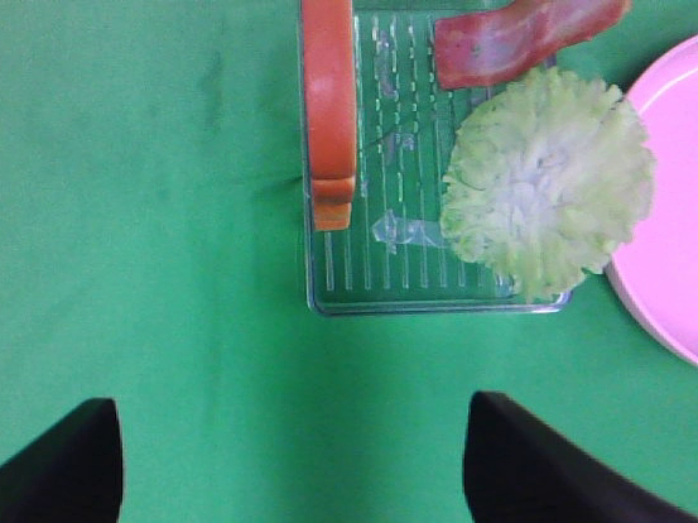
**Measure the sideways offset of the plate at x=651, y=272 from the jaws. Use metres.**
0.212 m to the right.

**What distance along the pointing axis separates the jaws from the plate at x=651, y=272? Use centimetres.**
~23.6 cm.

